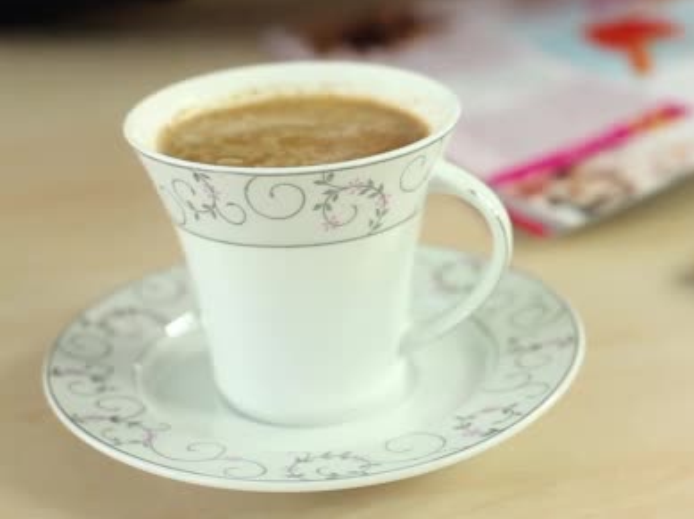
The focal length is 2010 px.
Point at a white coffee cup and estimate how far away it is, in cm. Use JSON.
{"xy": [314, 245], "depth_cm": 50.7}
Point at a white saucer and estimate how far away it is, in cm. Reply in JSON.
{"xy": [220, 446], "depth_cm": 50.5}
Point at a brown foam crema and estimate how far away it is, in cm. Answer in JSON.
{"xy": [289, 131], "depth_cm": 53.4}
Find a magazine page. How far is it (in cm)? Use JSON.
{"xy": [611, 75], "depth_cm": 76.6}
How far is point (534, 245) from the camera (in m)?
0.642
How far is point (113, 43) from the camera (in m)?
0.836
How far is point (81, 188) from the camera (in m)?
0.689
